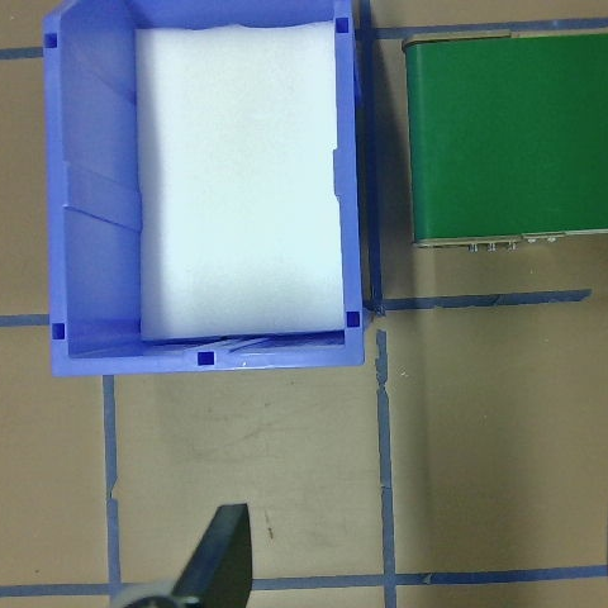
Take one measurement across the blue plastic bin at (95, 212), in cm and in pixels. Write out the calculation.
Actual span ~ 21.2 cm
Edges: (48, 188), (354, 179)
Span in the image = sqrt((354 - 48)**2 + (188 - 179)**2) = 306 px
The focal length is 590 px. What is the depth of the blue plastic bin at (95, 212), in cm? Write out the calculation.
Depth = focal length * actual span / span in the image = 590 * 21.2 / 306 = 40.9 cm
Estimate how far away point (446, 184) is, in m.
0.45
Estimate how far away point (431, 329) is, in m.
0.51
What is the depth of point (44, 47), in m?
0.41
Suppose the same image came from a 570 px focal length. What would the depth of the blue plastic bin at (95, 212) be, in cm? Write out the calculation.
Depth = focal length * actual span / span in the image = 570 * 21.2 / 306 = 39.5 cm
